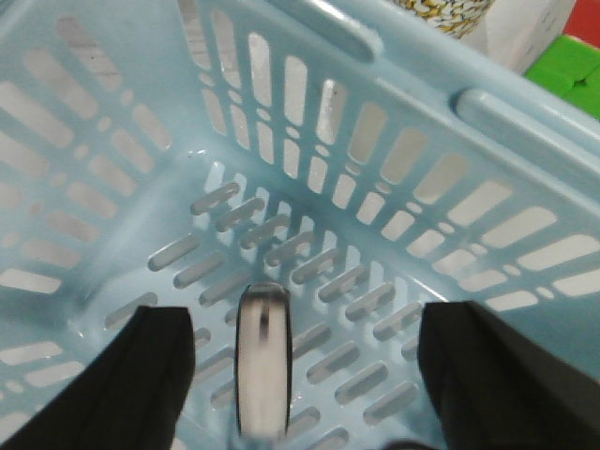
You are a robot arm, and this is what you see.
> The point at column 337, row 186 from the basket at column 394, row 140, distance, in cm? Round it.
I get 9 cm.
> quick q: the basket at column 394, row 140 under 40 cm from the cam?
Yes
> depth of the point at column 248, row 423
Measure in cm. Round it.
Around 24 cm.
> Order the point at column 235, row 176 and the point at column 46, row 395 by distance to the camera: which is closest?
Looks like the point at column 46, row 395.
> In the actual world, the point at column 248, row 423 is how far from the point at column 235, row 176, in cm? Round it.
Looks like 17 cm.
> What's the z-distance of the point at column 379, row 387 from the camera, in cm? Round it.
Around 30 cm.
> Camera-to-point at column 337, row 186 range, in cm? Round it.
28 cm, roughly.
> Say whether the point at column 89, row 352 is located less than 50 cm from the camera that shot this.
Yes
